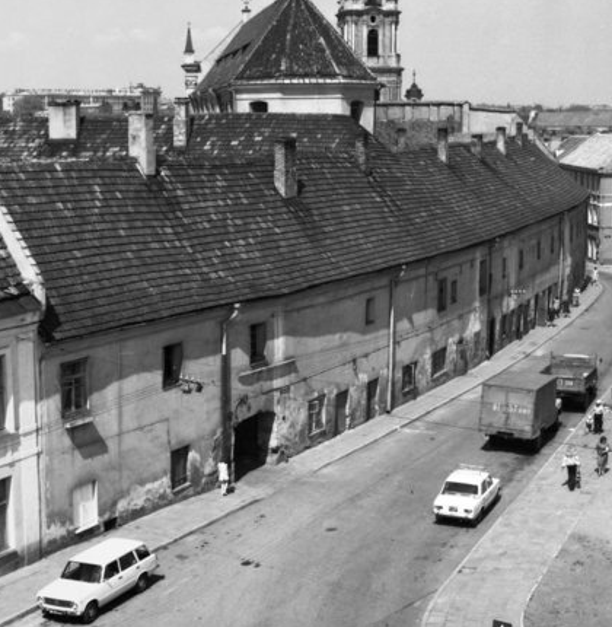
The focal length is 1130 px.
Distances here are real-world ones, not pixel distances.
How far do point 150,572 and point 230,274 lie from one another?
33.8ft

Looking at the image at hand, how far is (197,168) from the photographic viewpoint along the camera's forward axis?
36.4 meters

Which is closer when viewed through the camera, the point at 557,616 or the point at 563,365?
the point at 557,616

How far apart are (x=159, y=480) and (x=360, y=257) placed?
1212 cm

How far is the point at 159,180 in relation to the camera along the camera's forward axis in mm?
34515

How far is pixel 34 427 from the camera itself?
27.3 m

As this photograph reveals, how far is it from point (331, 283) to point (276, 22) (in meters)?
33.8

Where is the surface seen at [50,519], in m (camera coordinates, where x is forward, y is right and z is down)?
(28.00, -6.23, 5.03)

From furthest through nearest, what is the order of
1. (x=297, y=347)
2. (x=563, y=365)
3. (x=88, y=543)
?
(x=563, y=365) → (x=297, y=347) → (x=88, y=543)

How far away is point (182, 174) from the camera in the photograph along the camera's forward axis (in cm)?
3564

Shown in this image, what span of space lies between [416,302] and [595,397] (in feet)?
27.6

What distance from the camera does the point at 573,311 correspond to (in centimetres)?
6811

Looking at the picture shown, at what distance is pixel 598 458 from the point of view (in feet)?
118

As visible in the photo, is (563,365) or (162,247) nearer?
(162,247)

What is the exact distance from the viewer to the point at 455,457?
36.9 meters

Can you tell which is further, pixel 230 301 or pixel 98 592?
pixel 230 301

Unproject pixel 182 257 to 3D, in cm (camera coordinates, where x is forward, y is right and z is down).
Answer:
(3282, -354, -162)

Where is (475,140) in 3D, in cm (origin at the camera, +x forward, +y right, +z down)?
(6274, 949, -966)

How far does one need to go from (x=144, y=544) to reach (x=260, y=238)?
40.0 ft

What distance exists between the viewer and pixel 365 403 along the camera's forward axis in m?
40.4

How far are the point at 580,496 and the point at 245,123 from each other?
89.2ft

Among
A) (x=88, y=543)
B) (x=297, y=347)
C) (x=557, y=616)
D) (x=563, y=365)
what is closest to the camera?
(x=557, y=616)

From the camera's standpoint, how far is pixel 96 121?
2034 inches
